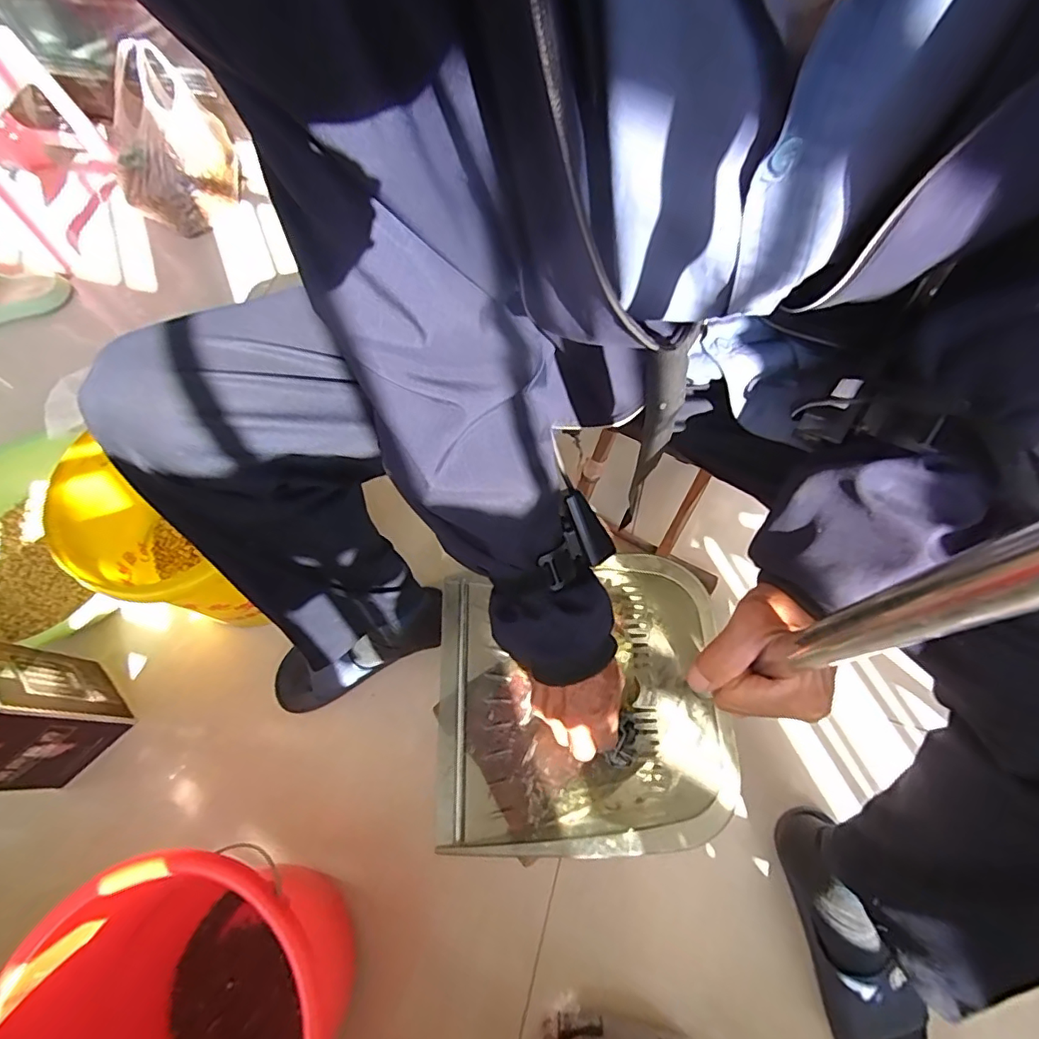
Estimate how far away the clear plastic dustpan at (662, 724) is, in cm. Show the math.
Opposite edges: (619, 554), (617, 858)
Actual size: about 28.7 cm
Apparent size = sqrt((619 - 617)^2 + (858 - 554)^2) = 304 px
Focal length: about 540 px
Depth = focal length * actual size / apparent size = 540 * 28.7 / 304 = 51.0 cm
